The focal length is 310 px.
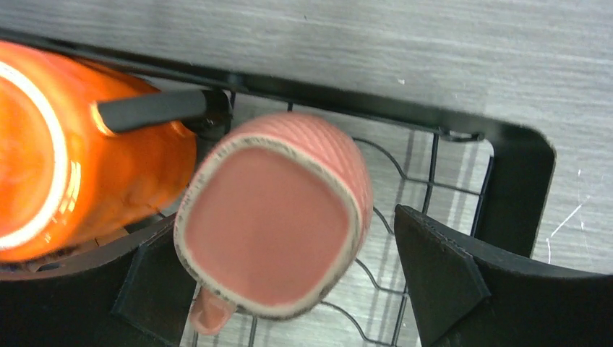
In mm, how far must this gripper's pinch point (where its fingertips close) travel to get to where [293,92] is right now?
62

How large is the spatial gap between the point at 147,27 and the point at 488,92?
0.766 feet

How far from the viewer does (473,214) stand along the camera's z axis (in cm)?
20.8

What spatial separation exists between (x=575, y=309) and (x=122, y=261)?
0.324 feet

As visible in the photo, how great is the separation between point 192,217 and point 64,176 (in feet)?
0.200

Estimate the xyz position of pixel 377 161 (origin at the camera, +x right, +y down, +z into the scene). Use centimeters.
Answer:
(4.8, -0.9, 20.9)

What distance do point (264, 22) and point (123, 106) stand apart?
0.124 m

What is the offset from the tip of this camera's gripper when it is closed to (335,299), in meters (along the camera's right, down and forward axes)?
(0.023, 0.070, 0.070)

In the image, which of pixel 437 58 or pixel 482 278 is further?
pixel 437 58

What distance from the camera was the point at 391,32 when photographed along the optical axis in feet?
0.664

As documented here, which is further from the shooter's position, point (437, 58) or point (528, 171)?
point (437, 58)

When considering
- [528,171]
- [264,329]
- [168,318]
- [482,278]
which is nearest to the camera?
[482,278]

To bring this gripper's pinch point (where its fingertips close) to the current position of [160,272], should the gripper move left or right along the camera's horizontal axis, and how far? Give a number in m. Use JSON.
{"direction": "left", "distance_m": 0.046}

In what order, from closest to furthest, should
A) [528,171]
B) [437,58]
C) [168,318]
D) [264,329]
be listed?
[168,318], [528,171], [437,58], [264,329]

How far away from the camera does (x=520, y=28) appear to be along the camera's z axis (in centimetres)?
19.7

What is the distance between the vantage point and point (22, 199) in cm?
11.0

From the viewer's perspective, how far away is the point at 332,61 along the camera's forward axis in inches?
8.13

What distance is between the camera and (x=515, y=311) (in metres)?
0.066

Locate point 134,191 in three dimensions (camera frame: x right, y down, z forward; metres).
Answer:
(-0.077, 0.007, 0.139)

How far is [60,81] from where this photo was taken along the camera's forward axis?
0.367 ft

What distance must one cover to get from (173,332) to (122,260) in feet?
0.147

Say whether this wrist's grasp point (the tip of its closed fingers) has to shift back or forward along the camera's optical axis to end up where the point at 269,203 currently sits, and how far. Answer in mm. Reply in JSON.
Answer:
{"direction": "back", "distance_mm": 67}

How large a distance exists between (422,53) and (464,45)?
27 millimetres

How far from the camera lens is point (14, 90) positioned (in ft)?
0.348

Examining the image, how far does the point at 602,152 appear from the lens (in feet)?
0.657

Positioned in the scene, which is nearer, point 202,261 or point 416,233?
point 202,261

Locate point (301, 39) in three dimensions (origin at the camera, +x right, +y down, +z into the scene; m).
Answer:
(-0.003, -0.090, 0.207)
